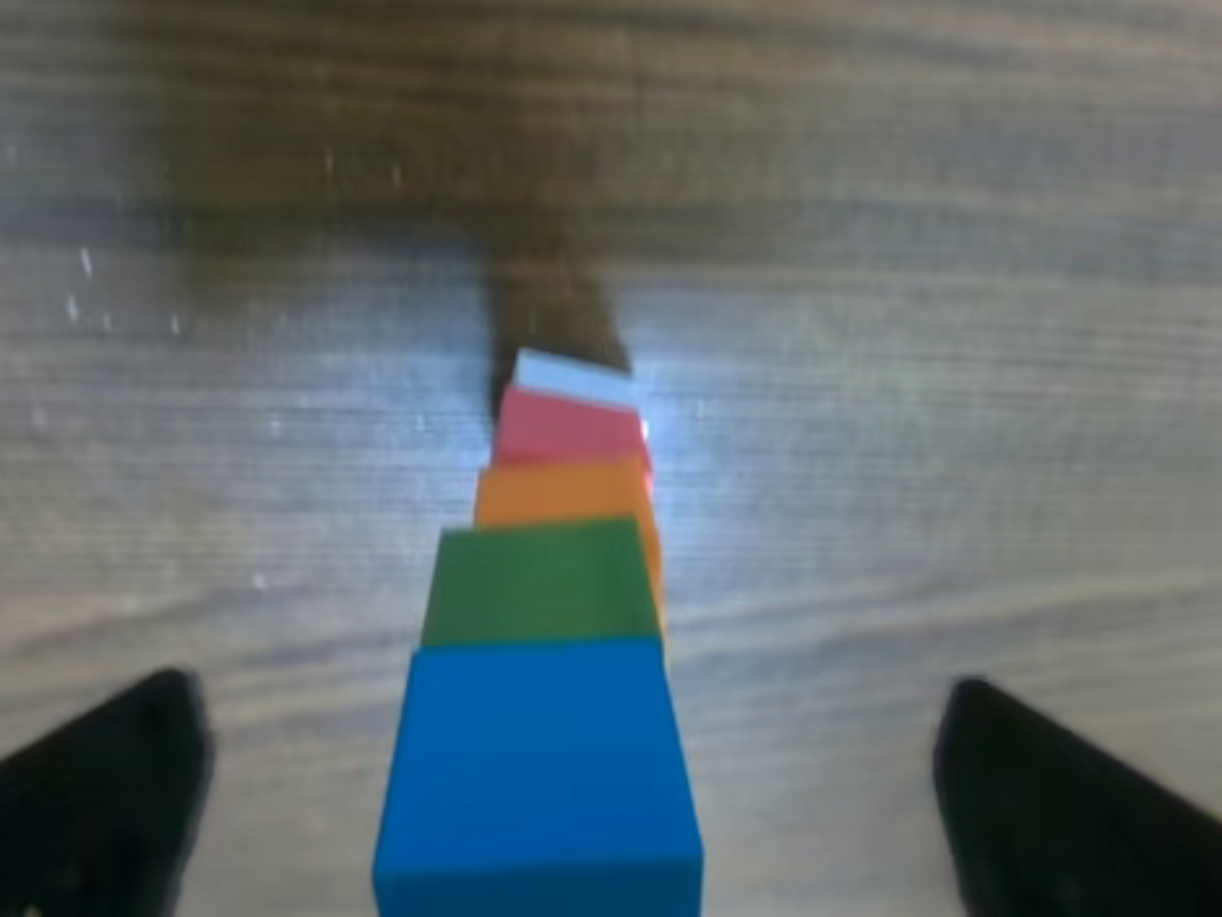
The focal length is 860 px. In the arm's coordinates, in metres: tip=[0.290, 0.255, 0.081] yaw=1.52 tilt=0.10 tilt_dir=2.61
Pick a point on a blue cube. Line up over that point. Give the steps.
Blue cube: pixel (538, 827)
Spot straight below the gripper: (569, 719)
Gap right in the image ≈ -0.004 m
Gap up in the image ≈ 0.006 m (measured parallel to the ground, though from here the point appears below the landing spot)
Image right, in the arm's axes = (cos(yaw), sin(yaw)) = (cos(1.52), sin(1.52)) = (0.051, 0.999)
Image up, in the arm's axes = (-sin(yaw), cos(yaw)) = (-0.999, 0.051)
Move = gap right · image right + gap up · image up = -0.004 · (0.051, 0.999) + 0.006 · (-0.999, 0.051) = (-0.006, -0.004) m
New position = tip + move = (0.290, 0.255) + (-0.006, -0.004) = (0.284, 0.251) m
Length of the move = √((-0.006)² + (-0.004)²) = 0.007 m
Lined up before the move (within 0.02 m)? 0.007 < 0.02, so yes
